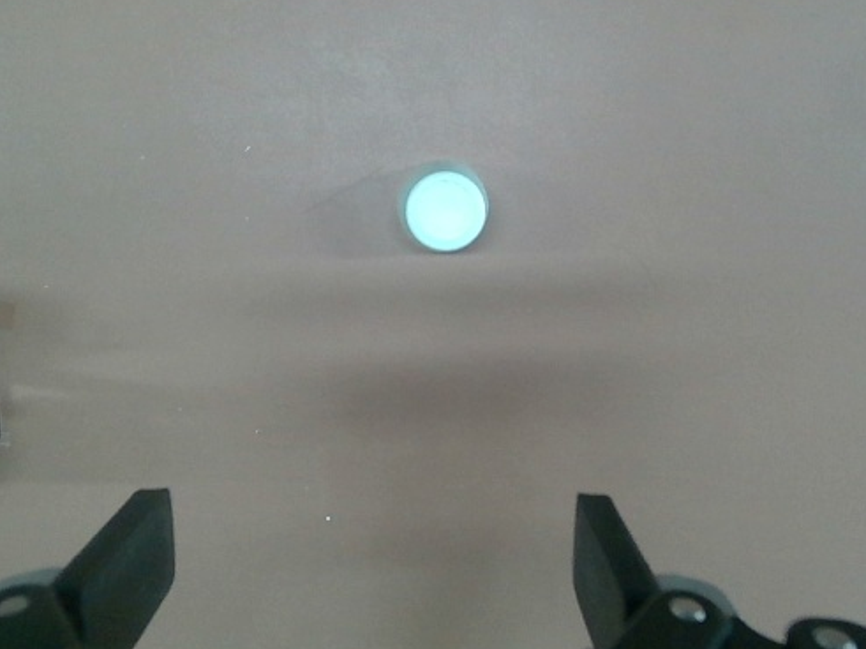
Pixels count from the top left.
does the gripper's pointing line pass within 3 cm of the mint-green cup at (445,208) nope
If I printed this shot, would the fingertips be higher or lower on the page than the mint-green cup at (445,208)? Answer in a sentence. The fingertips are lower in the shot.
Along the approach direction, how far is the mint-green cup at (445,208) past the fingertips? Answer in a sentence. The axial distance from the jaws to the mint-green cup at (445,208) is 331 mm.
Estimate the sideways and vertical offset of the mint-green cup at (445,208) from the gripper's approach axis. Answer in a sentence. The alignment correction needed for the mint-green cup at (445,208) in the gripper's frame is 28 mm right and 59 mm up.
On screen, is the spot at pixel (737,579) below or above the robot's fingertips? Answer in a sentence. In the image, the spot at pixel (737,579) is below the robot's fingertips.
